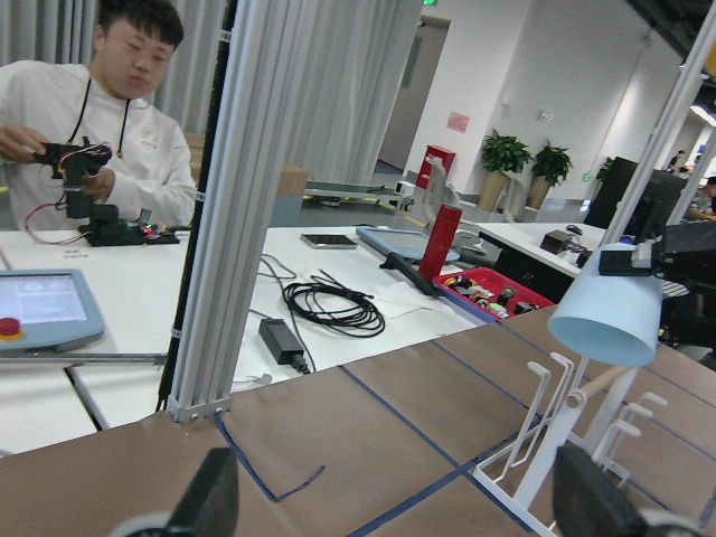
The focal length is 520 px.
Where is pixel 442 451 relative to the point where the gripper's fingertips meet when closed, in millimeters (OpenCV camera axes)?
(96, 182, 527)

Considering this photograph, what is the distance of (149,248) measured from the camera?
45.00 inches

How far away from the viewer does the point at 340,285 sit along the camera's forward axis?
1.226 metres

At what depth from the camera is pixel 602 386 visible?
1.987 feet

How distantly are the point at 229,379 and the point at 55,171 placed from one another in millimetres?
736

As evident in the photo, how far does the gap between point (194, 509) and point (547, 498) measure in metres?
0.654

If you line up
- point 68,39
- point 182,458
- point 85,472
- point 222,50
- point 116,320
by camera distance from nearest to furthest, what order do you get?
1. point 222,50
2. point 85,472
3. point 182,458
4. point 116,320
5. point 68,39

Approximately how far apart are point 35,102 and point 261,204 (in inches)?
44.04

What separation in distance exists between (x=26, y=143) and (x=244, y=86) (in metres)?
0.919

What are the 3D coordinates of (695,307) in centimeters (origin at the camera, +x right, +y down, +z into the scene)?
(28.1, 3.1, 43.5)

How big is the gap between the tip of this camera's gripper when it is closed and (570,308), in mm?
348

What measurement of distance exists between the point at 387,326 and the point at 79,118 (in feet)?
3.174

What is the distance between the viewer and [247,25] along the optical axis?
1.396ft

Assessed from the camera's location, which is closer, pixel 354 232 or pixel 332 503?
pixel 332 503

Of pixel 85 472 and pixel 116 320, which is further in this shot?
pixel 116 320

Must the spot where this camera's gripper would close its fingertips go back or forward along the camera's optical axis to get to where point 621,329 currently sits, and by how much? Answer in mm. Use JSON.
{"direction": "forward", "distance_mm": 264}

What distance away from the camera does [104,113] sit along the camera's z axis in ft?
4.551

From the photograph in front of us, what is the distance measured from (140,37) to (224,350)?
3.537ft

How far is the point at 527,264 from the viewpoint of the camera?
2.214 m

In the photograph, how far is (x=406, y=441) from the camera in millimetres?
681

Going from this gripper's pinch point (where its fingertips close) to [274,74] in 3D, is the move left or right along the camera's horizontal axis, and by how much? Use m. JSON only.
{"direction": "left", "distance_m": 0.089}

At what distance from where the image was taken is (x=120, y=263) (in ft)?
3.431

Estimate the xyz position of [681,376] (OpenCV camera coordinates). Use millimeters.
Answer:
(728, 240, 1174)

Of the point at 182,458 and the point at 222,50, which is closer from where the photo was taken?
the point at 222,50

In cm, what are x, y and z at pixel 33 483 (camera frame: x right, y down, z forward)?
(-29.7, 19.4, 46.8)

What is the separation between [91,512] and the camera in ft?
1.511

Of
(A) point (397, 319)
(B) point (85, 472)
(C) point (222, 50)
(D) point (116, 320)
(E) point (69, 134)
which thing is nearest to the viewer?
(C) point (222, 50)
